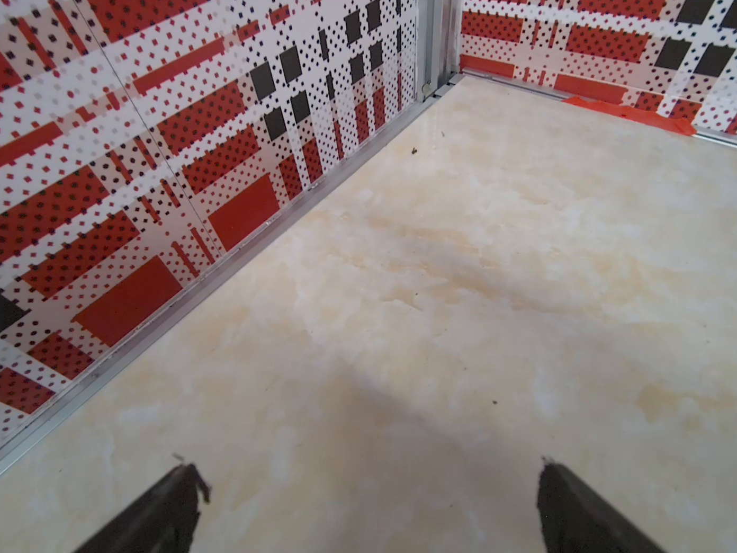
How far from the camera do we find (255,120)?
299 mm

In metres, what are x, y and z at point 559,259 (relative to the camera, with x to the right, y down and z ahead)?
(0.127, -0.011, 0.239)

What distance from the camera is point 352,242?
264mm

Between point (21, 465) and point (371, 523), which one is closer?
point (371, 523)

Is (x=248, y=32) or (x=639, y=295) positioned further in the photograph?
(x=248, y=32)

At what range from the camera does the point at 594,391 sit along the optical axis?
186mm

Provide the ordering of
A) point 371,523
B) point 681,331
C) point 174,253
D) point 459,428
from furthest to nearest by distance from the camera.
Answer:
point 174,253 > point 681,331 > point 459,428 > point 371,523

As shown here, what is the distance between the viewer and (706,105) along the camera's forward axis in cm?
33.1

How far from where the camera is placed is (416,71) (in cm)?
43.1

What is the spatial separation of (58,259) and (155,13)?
0.15 m

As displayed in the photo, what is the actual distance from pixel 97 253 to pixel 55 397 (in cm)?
11.1

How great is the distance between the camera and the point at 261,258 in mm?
261

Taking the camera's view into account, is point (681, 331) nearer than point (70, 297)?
Yes

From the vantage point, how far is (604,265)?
0.23m

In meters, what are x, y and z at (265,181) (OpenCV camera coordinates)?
(-0.095, -0.082, 0.333)

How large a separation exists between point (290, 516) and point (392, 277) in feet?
0.46

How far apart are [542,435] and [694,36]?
35.2cm

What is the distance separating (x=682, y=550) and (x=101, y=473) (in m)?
0.27

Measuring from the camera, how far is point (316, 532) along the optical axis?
0.16 metres

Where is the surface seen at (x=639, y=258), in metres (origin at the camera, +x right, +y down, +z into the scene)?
(0.176, -0.011, 0.234)

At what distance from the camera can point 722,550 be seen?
0.474 feet

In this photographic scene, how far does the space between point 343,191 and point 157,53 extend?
0.15 meters

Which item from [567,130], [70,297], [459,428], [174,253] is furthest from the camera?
[567,130]
